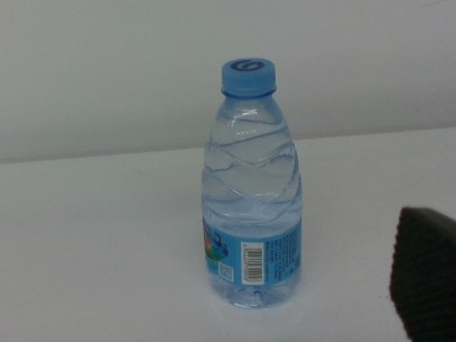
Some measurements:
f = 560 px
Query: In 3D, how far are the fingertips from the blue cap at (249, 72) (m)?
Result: Roughly 0.209 m.
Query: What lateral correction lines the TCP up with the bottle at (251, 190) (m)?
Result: Best guess: 0.052 m right.
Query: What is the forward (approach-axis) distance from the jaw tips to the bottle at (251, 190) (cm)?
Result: 19.8 cm or so.
